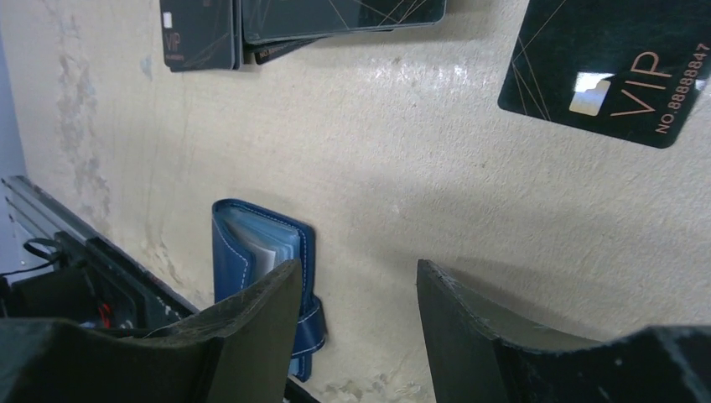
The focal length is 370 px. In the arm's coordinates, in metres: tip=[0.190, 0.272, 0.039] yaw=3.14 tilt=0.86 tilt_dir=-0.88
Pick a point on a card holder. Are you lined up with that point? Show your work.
Card holder: at (260, 238)
Where the gripper would land, going straight down: (396, 252)
Gap right in the picture ≈ -0.069 m
Gap up in the picture ≈ 0.000 m
Picture right, in the arm's axes = (cos(yaw), sin(yaw)) = (cos(3.14), sin(3.14)) = (-1.000, 0.002)
Picture up, in the arm's axes = (-sin(yaw), cos(yaw)) = (-0.002, -1.000)
Move = gap right * picture right + gap up * picture up = -0.069 * (-1.000, 0.002) + 0.000 * (-0.002, -1.000) = (0.069, 0.000) m
New position = tip + move = (0.190, 0.272) + (0.069, 0.000) = (0.259, 0.272) m
Distance to move = sqrt(0.069^2 + 0.000^2) = 0.069 m
Lined up (within 0.02 m)? 0.069 >= 0.02, so no
